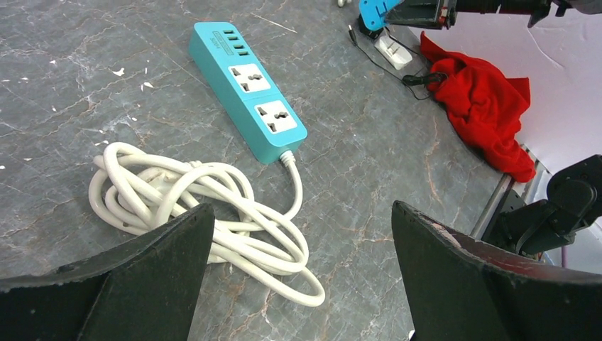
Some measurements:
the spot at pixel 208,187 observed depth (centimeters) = 21.0
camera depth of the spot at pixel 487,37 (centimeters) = 61.1
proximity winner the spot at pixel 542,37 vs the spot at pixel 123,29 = spot at pixel 123,29
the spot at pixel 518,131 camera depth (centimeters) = 61.0
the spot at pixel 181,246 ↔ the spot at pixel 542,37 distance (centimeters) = 71.5
